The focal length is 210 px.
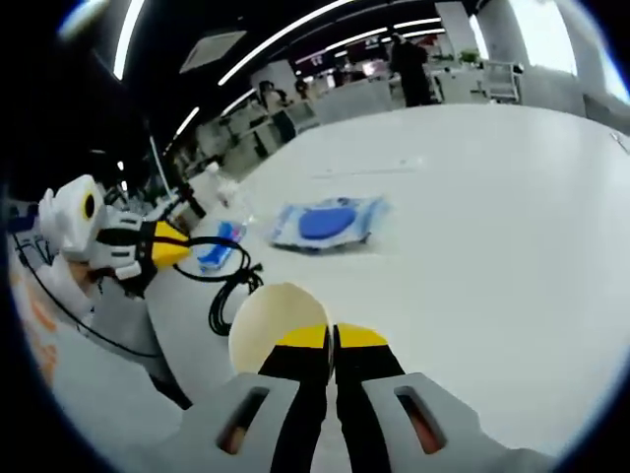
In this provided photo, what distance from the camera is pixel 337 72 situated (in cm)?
282.8

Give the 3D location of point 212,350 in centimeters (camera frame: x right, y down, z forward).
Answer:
(-17.6, 18.6, 25.1)

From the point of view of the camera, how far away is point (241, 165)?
457.8cm

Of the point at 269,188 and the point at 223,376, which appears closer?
the point at 223,376

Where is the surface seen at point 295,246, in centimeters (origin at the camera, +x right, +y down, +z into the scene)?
(-5.1, 2.7, 35.8)

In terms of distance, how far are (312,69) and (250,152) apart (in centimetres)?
241.4

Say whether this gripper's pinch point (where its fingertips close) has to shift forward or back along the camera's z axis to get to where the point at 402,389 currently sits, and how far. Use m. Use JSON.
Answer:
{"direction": "back", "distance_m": 0.079}

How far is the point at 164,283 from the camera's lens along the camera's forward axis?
0.49 m

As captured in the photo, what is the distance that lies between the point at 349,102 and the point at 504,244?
1093 millimetres

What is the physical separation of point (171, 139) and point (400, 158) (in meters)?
5.72

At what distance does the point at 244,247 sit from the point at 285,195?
0.18 m

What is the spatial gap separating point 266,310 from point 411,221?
243 mm

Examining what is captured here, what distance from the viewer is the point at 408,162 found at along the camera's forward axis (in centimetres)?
42.1

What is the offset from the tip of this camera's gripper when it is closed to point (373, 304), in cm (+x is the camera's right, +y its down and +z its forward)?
(4.3, 2.8, 9.4)

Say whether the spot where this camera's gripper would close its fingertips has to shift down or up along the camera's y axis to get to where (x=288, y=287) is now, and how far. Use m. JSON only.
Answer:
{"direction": "up", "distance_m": 0.019}

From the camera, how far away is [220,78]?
3.42 m

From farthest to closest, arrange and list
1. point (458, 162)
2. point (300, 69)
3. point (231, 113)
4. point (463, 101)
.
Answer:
point (231, 113)
point (300, 69)
point (463, 101)
point (458, 162)

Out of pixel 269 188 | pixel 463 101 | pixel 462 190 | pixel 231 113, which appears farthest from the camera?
pixel 231 113

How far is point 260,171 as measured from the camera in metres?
0.84

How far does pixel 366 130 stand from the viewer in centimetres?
70.7

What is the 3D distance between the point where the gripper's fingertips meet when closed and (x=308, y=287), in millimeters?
159

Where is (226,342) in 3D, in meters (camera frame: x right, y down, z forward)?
(-0.147, 0.167, 0.255)

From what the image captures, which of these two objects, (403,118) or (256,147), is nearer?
(403,118)

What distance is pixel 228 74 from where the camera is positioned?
132.99 inches

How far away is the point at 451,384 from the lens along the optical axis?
12.1 centimetres

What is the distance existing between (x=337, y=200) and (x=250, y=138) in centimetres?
470.0
